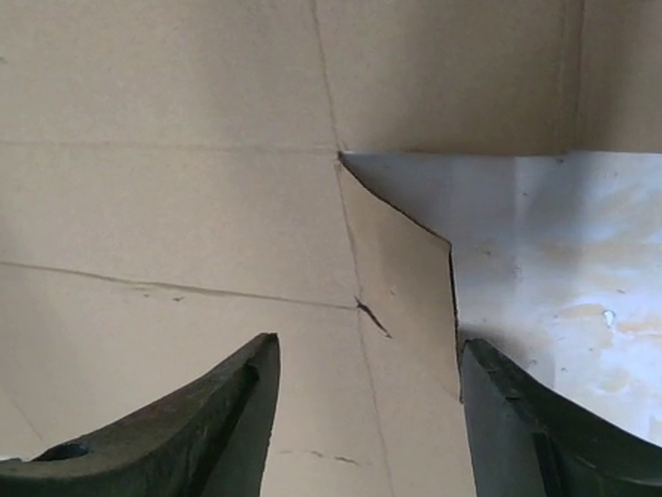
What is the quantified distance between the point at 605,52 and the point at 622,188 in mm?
35

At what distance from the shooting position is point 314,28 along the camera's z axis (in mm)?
152

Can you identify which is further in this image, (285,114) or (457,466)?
(457,466)

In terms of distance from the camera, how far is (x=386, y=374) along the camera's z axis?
0.722ft

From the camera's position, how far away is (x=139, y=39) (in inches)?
6.92

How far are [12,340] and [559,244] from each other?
292mm

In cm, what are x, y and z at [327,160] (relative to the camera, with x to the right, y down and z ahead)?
(-0.1, -2.6, 17.4)

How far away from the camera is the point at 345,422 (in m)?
0.25

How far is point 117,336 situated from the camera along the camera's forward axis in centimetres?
27.8

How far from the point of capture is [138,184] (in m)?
0.21

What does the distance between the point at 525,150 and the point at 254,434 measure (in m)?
0.10

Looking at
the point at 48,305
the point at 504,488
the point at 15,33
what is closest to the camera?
the point at 504,488

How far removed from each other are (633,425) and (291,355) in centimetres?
12.9

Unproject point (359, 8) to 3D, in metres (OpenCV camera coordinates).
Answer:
(0.007, -0.059, 0.144)

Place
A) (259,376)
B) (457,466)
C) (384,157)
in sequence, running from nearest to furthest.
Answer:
(259,376)
(384,157)
(457,466)

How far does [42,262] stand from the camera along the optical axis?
0.871 ft

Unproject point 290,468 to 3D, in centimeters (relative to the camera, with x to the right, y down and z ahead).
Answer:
(-2.0, 11.1, 29.0)

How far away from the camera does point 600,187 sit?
145 millimetres

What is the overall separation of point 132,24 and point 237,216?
0.217 feet

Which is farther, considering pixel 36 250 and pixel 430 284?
pixel 36 250

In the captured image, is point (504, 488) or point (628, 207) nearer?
point (504, 488)

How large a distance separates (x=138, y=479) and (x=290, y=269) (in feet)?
0.48

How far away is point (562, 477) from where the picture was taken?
0.07m
